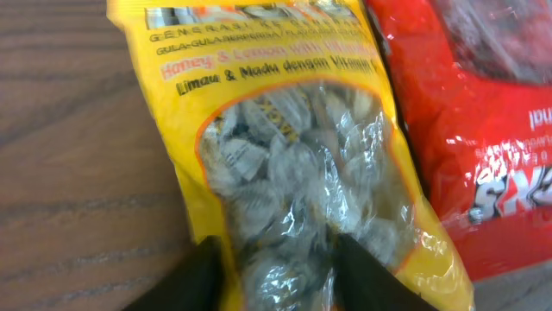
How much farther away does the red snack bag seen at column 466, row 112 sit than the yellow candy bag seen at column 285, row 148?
1.2 inches
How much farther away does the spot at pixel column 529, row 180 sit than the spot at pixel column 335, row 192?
1.2 inches
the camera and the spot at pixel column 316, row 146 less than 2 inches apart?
nope
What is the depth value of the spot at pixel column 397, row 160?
3.9 inches
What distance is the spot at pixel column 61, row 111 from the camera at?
4.7 inches
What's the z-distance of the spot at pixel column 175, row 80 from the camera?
3.6 inches
